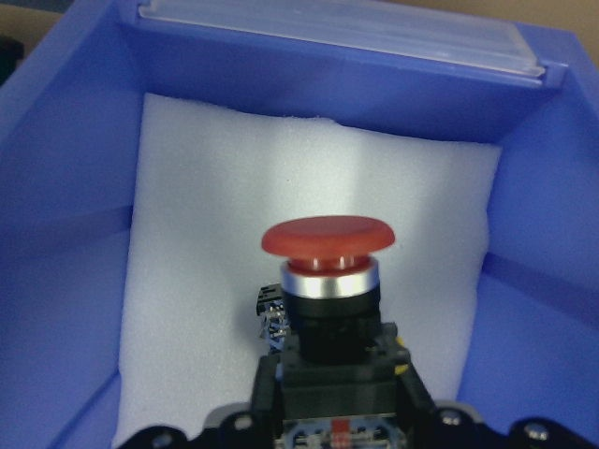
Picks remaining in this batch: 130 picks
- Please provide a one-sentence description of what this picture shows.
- The picture shows a red, mushroom-shaped push button with a silver ring and a black body, seen above a blue plastic bin lined with white foam.
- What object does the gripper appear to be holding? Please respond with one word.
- Button
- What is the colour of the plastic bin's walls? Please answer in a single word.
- Blue
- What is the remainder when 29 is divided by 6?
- The remainder when 29 is divided by 6 is 5.
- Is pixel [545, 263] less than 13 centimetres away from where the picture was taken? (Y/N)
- N
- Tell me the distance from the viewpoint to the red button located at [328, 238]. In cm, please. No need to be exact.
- That's 14 centimetres.
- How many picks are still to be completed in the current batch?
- There are 130 picks remaining in the batch.
